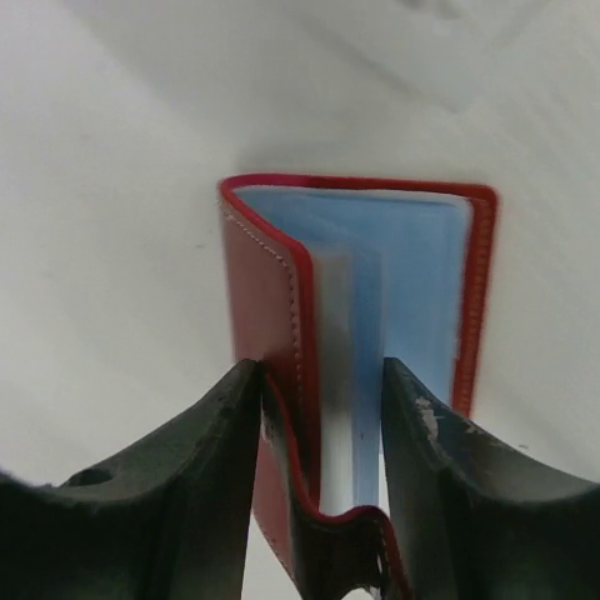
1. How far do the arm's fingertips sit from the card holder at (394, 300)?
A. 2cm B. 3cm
B.
